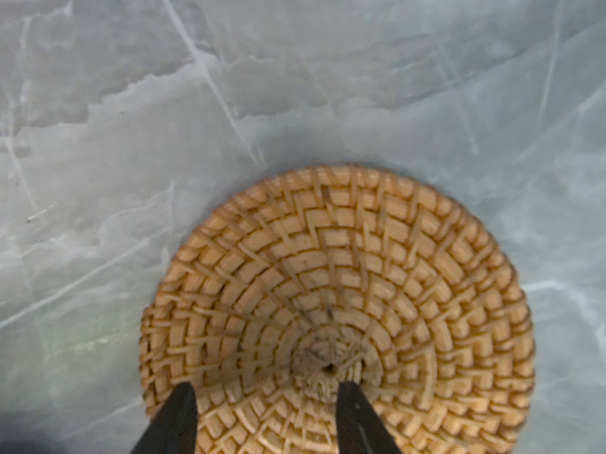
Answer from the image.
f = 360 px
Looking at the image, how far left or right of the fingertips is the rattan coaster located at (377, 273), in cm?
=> Right by 2.9 centimetres
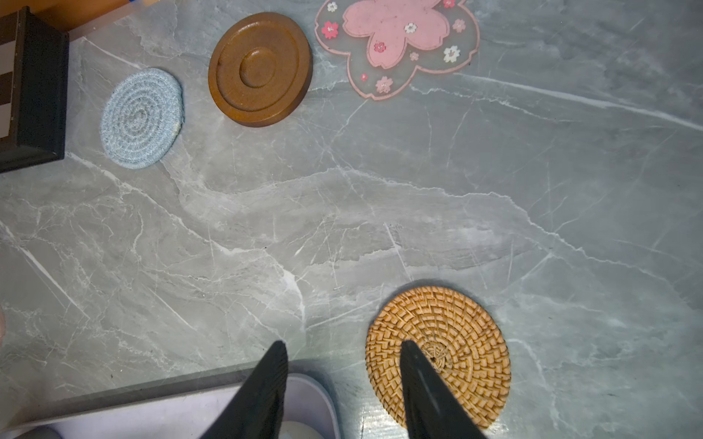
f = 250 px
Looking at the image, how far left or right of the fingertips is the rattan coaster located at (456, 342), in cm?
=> Right by 8.7 centimetres
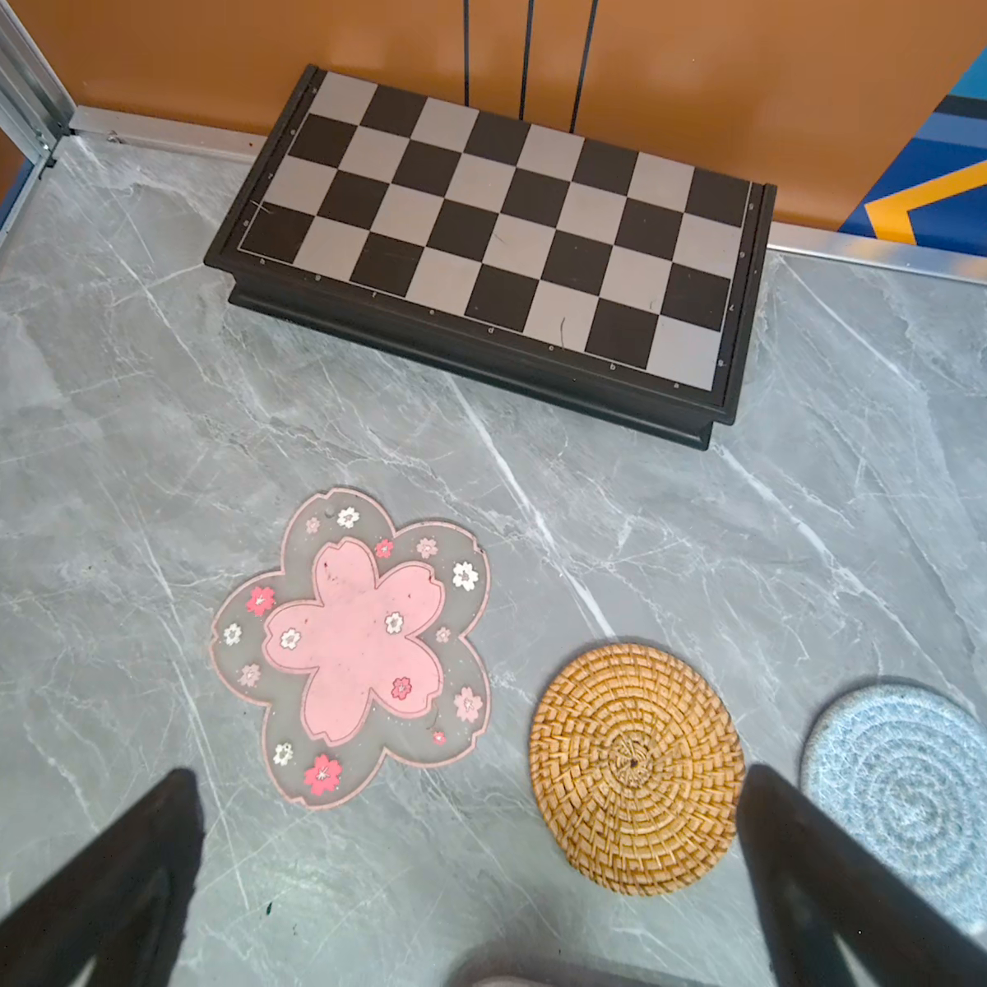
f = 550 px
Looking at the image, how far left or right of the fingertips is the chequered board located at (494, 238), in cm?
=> Right by 1.3 centimetres
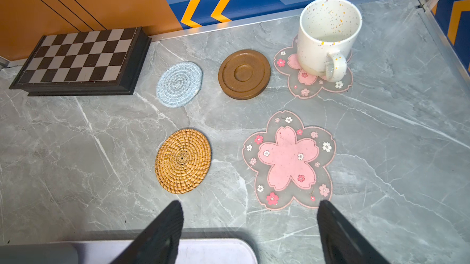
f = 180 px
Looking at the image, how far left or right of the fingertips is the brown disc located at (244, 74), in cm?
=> Left by 1.5 centimetres
